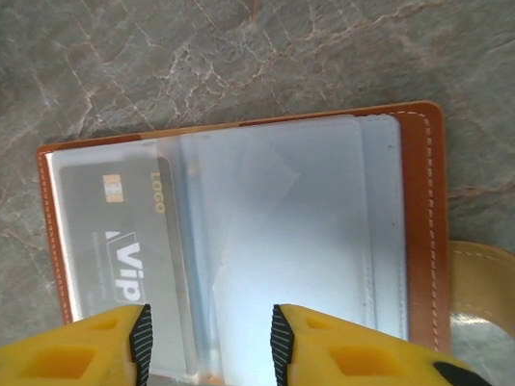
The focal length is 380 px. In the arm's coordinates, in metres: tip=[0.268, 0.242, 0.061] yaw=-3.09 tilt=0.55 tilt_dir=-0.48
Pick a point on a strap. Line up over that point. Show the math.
Strap: pixel (481, 269)
Where the gripper would land: (264, 266)
Gap right in the picture ≈ 0.060 m
Gap up in the picture ≈ 0.008 m
Picture right, in the arm's axes = (cos(yaw), sin(yaw)) = (cos(-3.09), sin(-3.09)) = (-0.999, -0.052)
Picture up, in the arm's axes = (-sin(yaw), cos(yaw)) = (0.052, -0.999)
Move = gap right · picture right + gap up · picture up = 0.060 · (-0.999, -0.052) + 0.008 · (0.052, -0.999) = (-0.060, -0.011) m
New position = tip + move = (0.268, 0.242) + (-0.060, -0.011) = (0.208, 0.231) m
Length of the move = √((-0.060)² + (-0.011)²) = 0.061 m
Lined up already (within 0.02 m)? 0.061 ≥ 0.02, so no
